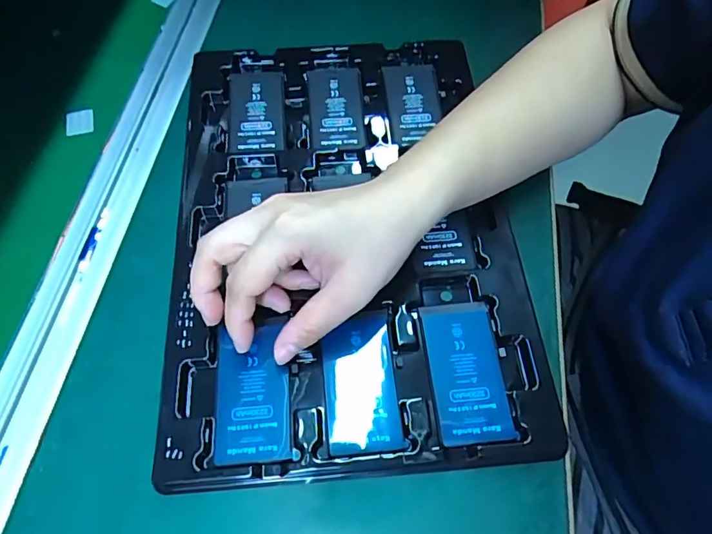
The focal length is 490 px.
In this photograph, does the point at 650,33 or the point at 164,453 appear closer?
the point at 164,453

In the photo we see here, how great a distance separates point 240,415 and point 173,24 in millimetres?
363

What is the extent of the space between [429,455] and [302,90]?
0.949 ft

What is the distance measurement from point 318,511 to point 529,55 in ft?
1.055

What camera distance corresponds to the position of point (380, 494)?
26.9cm

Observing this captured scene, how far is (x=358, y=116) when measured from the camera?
38.3cm

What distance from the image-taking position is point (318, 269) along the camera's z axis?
10.48 inches

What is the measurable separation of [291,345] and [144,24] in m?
0.365

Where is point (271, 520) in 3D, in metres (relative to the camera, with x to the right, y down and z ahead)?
(-0.046, 0.137, 0.262)

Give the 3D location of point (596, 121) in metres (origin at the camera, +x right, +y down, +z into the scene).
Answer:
(0.170, -0.103, 0.342)

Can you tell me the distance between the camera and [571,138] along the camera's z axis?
340 millimetres

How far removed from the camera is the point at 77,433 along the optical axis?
0.914 feet

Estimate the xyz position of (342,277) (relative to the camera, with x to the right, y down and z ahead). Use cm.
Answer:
(-0.7, 0.6, 26.1)

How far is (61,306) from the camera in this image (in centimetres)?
32.1

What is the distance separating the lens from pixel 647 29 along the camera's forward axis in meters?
0.294

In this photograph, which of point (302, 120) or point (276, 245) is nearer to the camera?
point (276, 245)

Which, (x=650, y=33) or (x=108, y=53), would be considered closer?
(x=650, y=33)

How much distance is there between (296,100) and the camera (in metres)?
0.391

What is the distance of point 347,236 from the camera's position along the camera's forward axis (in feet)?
0.846

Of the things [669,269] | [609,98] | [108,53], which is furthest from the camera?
[108,53]

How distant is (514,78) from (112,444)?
33.9cm

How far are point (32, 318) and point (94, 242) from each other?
6.2 centimetres

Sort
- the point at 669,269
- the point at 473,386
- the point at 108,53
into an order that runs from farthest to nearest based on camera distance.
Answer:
the point at 108,53 > the point at 473,386 > the point at 669,269
